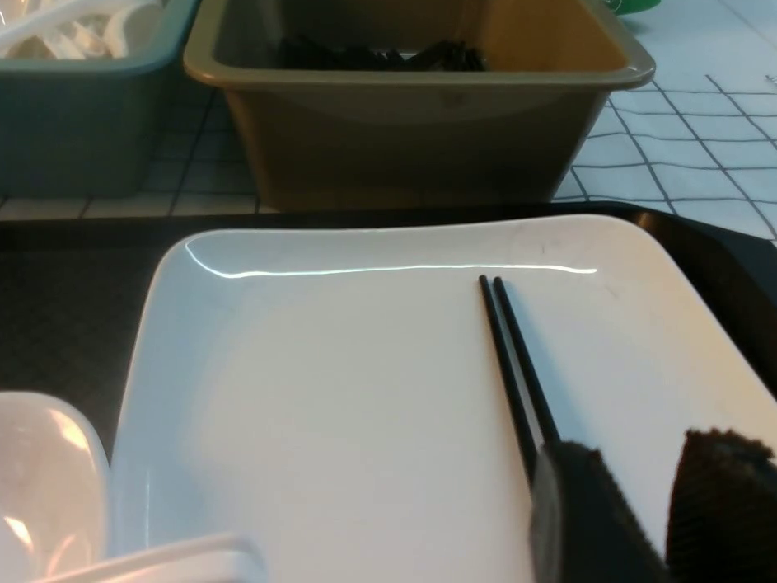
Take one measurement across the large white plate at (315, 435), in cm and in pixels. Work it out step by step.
Real size ≈ 26.0 cm
Opposite edges: (121, 416), (765, 389)
Apparent size = sqrt((765 - 121)^2 + (416 - 389)^2) = 645 px
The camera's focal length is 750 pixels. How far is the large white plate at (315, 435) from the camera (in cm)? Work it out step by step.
Distance from the camera = focal length * real size / apparent size = 750 * 26.0 / 645 = 30.2 cm
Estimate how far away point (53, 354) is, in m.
0.331
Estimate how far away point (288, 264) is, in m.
0.369
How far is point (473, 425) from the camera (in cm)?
30.3
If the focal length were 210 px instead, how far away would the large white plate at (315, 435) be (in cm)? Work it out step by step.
Distance from the camera = focal length * real size / apparent size = 210 * 26.0 / 645 = 8.5 cm
